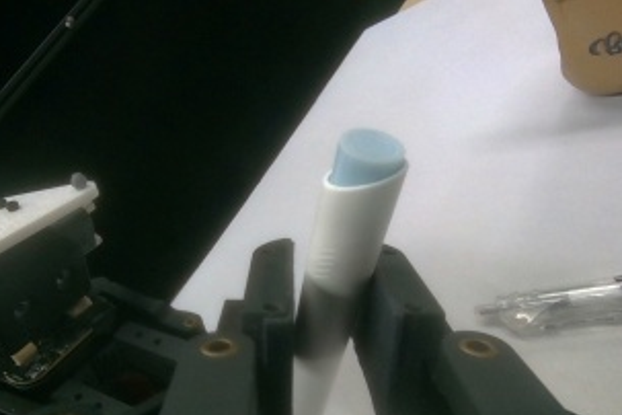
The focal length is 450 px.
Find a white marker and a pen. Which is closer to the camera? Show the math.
White marker: pixel (366, 177), depth ≈ 7.3 cm
Pen: pixel (618, 300), depth ≈ 15.4 cm
Compare the depths: 7.3 < 15.4
Answer: white marker
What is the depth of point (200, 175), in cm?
124.4
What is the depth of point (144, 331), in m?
0.186
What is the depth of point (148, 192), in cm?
119.5
